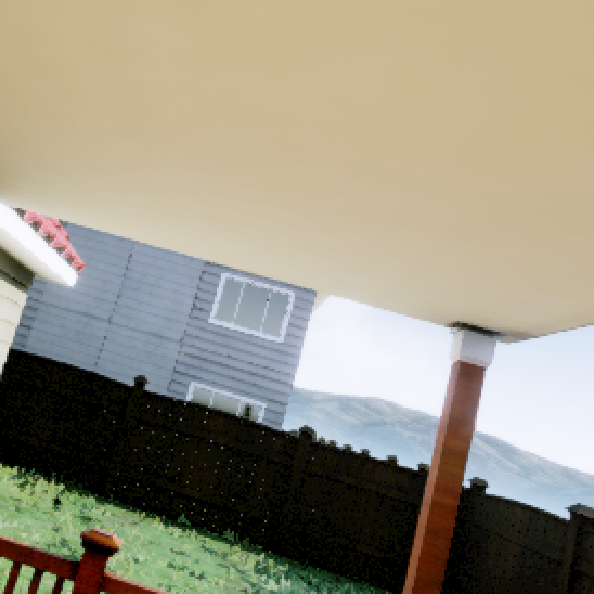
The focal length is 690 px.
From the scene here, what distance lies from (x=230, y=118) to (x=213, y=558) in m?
9.63

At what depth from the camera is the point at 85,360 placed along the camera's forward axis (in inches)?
699

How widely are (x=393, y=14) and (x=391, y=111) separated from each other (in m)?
0.39

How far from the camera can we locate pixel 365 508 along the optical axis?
507 inches

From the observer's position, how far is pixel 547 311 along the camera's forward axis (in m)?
3.15

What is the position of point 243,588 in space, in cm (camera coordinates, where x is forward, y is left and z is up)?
(927, 77, -373)

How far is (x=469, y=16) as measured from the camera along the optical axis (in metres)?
1.27

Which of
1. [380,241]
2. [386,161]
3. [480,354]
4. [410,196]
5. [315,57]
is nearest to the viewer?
[315,57]

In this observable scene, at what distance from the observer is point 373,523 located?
506 inches

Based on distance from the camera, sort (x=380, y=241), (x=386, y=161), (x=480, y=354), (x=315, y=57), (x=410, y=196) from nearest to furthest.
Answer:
(x=315, y=57)
(x=386, y=161)
(x=410, y=196)
(x=380, y=241)
(x=480, y=354)

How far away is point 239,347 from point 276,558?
7.02 metres

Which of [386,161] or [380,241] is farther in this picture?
[380,241]

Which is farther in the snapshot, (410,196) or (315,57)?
(410,196)

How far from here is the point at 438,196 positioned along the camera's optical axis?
84.6 inches

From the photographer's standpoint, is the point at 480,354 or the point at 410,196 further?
the point at 480,354

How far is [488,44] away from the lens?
1346mm

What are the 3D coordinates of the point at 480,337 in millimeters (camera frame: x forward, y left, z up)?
(3819, -892, -185)

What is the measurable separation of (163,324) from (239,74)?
16.9 metres

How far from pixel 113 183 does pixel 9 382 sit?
1086cm

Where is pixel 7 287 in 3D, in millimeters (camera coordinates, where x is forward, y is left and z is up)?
(7812, 3471, 124)

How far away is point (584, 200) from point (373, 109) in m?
0.64

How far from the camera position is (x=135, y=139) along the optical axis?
2259 mm

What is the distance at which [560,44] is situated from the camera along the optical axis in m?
1.31
